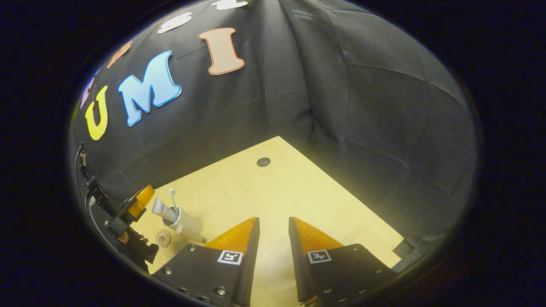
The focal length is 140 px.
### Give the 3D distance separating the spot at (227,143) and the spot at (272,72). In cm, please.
43 cm

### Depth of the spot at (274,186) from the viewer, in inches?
17 in

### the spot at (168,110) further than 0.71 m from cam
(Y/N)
N

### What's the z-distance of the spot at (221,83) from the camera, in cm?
46 cm

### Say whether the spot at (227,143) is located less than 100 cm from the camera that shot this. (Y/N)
Y

